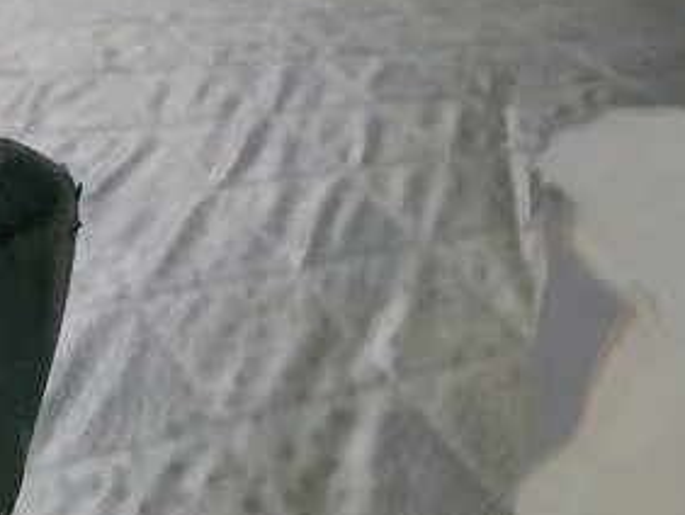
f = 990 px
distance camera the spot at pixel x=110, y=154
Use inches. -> 26.0 in
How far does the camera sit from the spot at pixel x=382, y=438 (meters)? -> 0.481 m
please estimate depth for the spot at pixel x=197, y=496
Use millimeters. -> 430 mm
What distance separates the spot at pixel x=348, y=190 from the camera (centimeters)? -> 67.3 cm
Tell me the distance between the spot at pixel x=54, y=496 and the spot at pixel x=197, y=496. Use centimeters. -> 5.9 cm
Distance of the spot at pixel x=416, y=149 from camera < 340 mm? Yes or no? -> no
